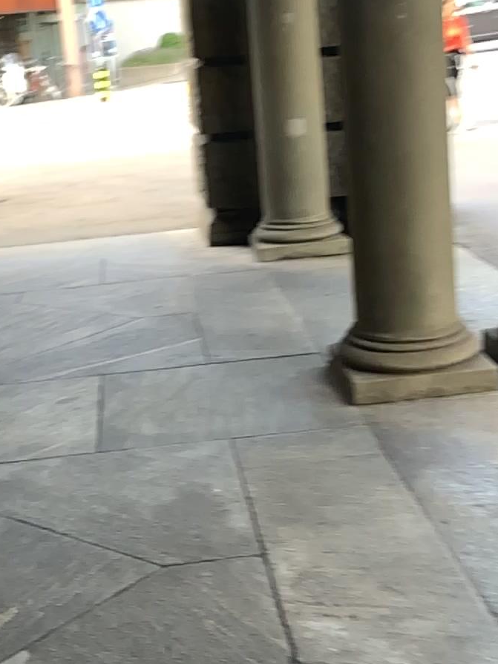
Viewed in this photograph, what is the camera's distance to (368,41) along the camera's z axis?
173 inches

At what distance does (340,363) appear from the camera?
15.3ft

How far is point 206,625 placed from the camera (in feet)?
9.78

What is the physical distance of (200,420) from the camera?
449 cm

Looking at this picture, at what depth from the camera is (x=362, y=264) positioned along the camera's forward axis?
468 centimetres

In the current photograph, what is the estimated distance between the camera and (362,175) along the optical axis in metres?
4.57

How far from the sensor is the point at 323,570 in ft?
10.6

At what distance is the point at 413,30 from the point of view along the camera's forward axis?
4.42 m

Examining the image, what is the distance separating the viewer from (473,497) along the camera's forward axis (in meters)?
3.65
